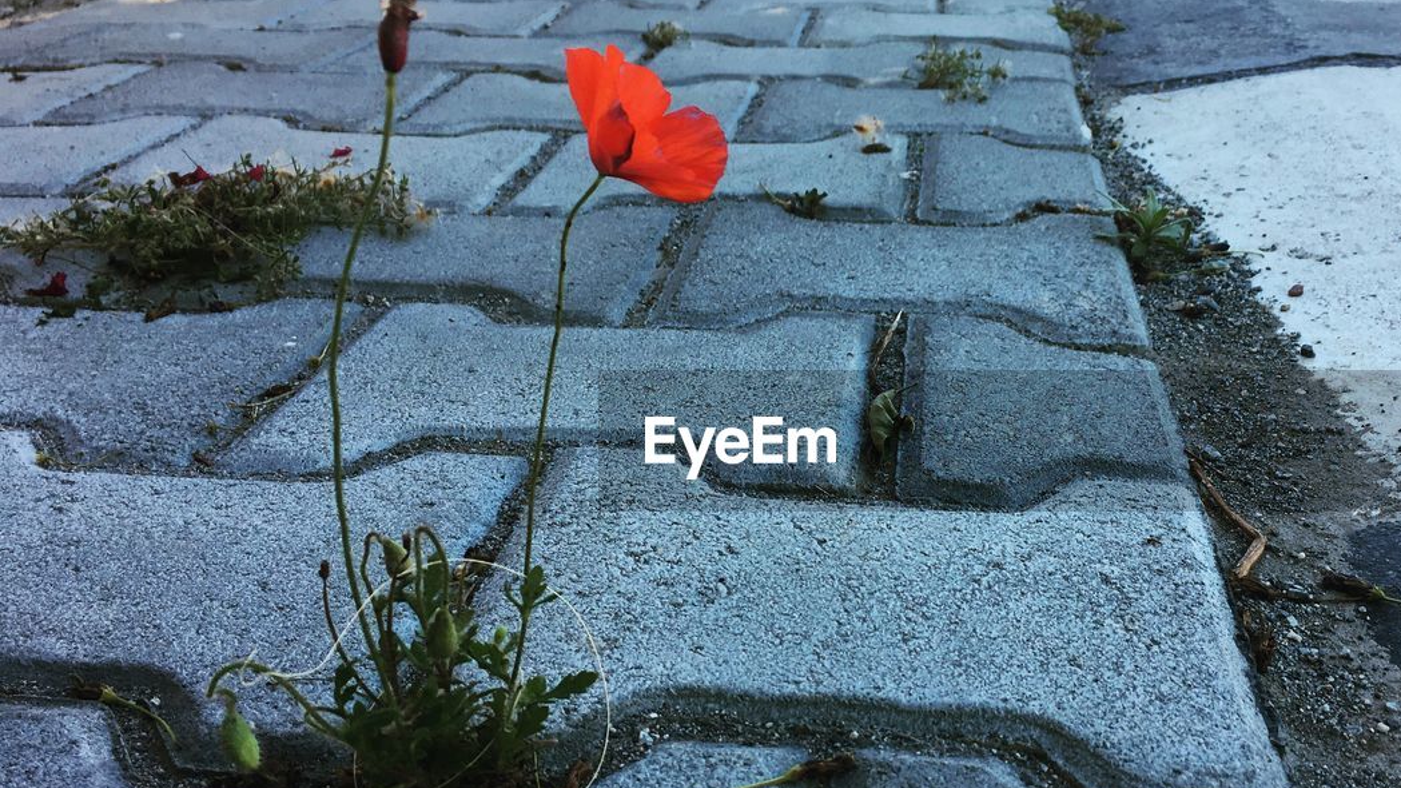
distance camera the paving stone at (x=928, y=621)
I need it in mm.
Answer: 486 mm.
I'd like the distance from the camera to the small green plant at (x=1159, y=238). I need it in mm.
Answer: 743 mm.
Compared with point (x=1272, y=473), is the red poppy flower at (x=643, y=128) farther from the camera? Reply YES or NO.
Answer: NO.
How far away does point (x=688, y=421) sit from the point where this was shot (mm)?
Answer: 596 mm.
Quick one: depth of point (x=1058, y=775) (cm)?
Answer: 43.7 cm.
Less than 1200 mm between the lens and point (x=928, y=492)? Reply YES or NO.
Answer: YES.
